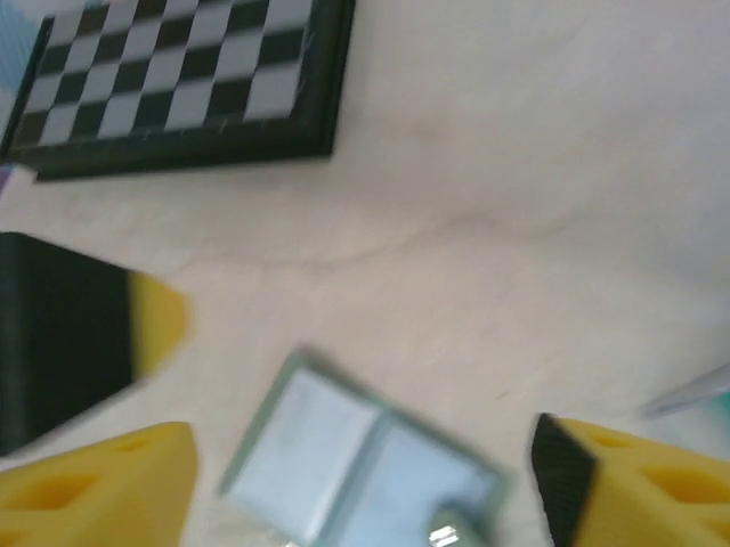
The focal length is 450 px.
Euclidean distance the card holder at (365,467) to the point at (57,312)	20.2 centimeters
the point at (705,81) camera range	27.0 centimeters
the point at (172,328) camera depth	15.4 centimeters
